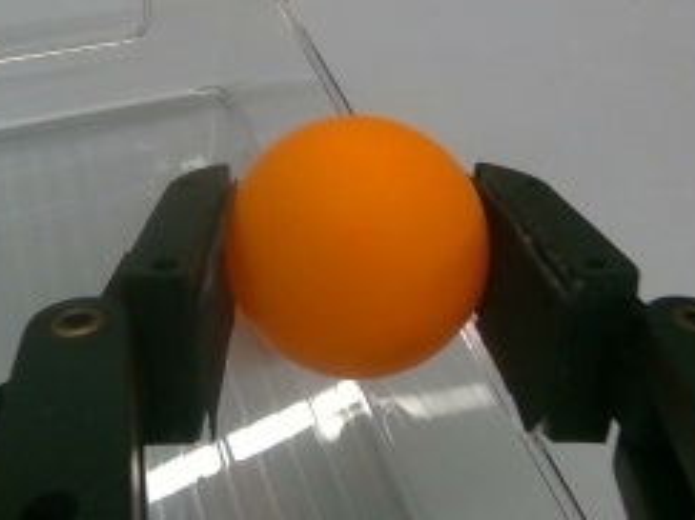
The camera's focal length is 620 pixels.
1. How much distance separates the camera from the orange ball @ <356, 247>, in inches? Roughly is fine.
Close to 3 in.
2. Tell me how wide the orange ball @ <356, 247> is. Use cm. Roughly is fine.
roughly 3 cm
